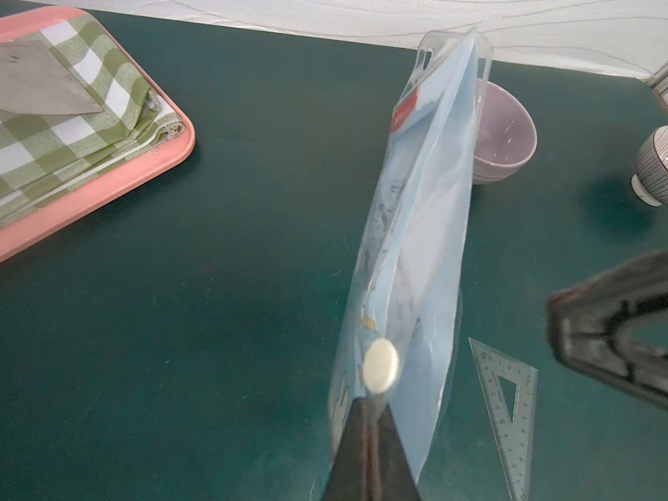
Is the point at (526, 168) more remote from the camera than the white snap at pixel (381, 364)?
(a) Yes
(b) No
a
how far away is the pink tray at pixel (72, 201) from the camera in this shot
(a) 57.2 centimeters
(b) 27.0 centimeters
b
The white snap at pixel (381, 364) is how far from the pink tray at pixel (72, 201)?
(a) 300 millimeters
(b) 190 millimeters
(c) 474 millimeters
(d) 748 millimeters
a
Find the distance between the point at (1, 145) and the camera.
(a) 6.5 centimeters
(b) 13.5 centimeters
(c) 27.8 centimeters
c
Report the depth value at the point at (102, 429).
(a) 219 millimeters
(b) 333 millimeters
a
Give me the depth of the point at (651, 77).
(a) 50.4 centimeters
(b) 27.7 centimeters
a
